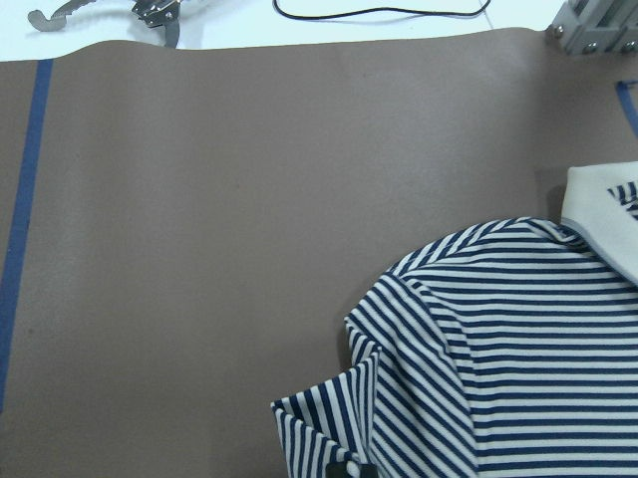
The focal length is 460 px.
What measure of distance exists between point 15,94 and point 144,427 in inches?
9.11

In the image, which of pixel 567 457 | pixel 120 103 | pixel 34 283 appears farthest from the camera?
pixel 120 103

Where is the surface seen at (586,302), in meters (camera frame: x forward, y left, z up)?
(0.260, -0.150, -0.034)

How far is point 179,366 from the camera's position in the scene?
0.230m

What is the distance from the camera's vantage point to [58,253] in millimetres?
252

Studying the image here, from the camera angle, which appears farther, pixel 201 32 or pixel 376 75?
pixel 201 32

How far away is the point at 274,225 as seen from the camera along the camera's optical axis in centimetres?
26.9

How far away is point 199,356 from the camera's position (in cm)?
23.3

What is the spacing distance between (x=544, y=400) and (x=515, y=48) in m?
0.254

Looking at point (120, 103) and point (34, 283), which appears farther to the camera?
point (120, 103)

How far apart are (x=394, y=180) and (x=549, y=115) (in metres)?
0.128

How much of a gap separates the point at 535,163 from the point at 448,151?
0.191ft

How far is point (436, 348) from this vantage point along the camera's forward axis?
0.236m

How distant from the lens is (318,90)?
31.7 cm

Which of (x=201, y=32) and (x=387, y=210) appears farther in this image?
(x=201, y=32)

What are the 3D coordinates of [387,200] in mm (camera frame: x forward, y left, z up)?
(282, -41, 25)

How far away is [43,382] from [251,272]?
0.113 meters

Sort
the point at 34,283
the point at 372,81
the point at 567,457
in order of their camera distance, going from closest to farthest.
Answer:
the point at 567,457 < the point at 34,283 < the point at 372,81

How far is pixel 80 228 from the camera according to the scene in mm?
260

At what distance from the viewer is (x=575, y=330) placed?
25.2 cm

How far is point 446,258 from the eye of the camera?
0.264 metres

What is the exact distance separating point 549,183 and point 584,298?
0.078m

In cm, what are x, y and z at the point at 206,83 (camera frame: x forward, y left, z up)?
(31.3, 7.6, 10.7)
